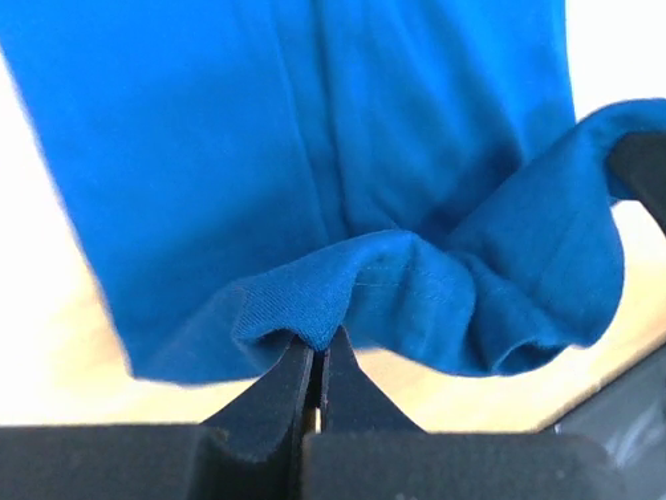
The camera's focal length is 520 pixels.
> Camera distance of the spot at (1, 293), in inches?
6.8 in
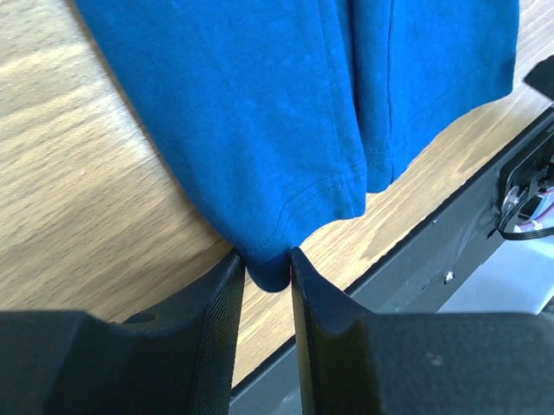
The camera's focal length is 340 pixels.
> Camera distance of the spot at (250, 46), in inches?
4.4 in
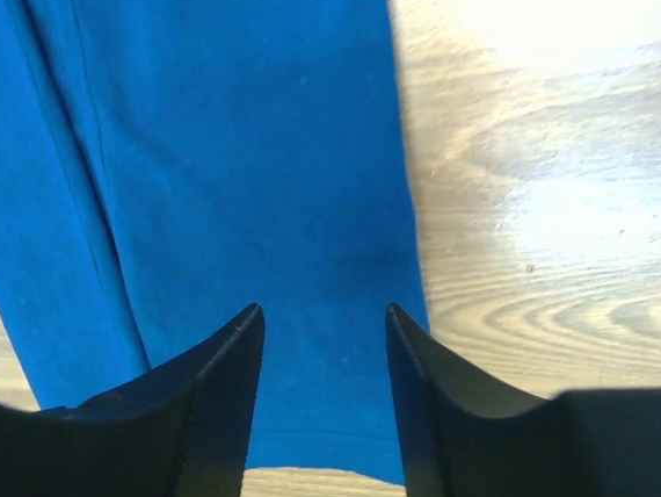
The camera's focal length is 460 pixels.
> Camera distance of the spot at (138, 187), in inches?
7.5 in
